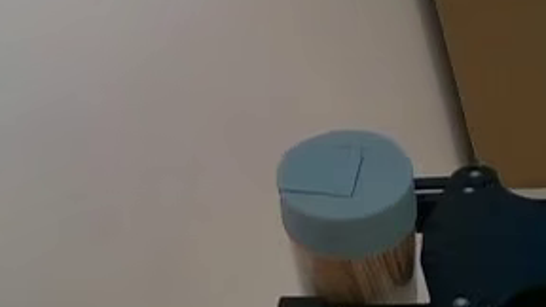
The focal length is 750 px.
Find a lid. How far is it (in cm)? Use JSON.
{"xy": [345, 182], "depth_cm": 27.2}
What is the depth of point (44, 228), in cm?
49.1
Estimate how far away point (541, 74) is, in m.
0.817
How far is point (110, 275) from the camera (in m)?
0.525
